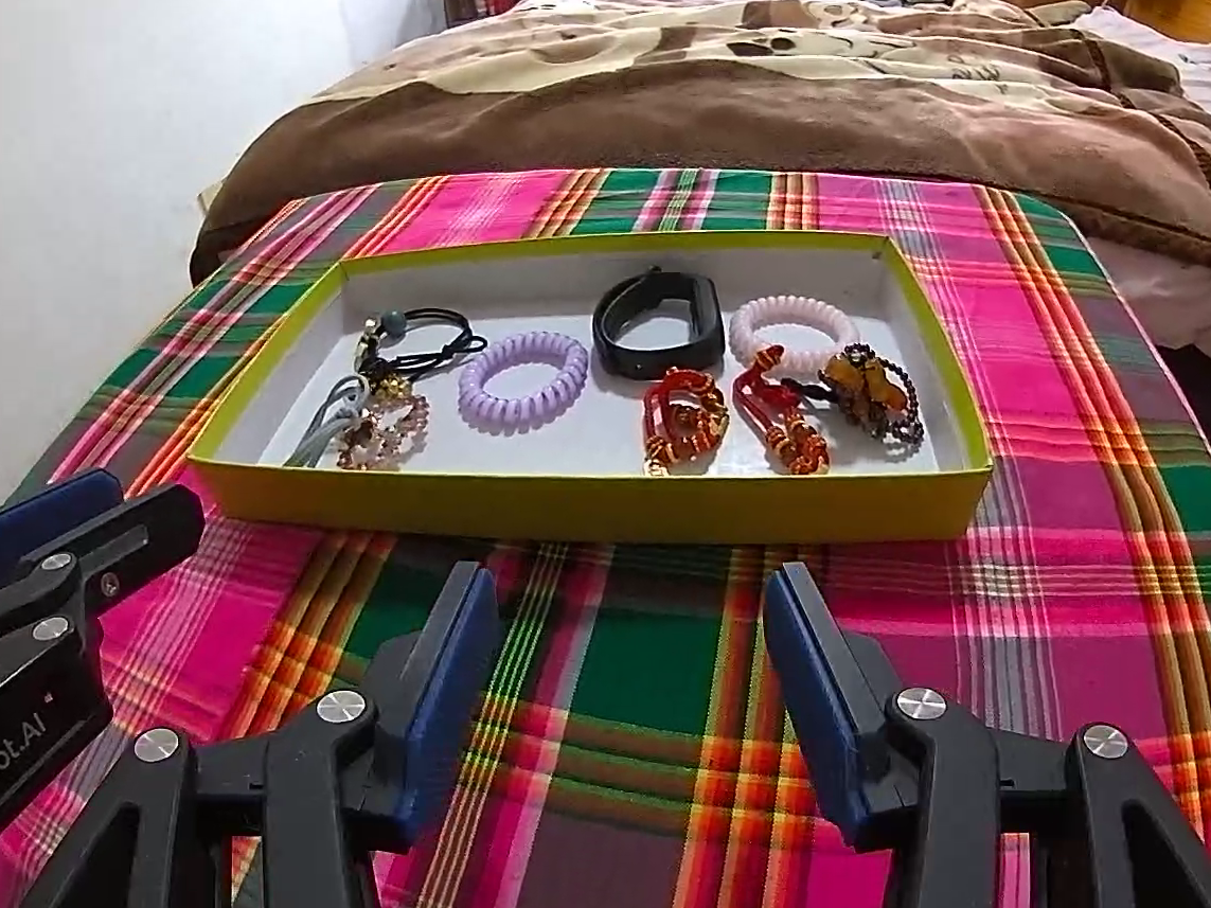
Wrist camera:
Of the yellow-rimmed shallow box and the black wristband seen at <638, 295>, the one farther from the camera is the black wristband.
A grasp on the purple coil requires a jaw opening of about 5 centimeters.
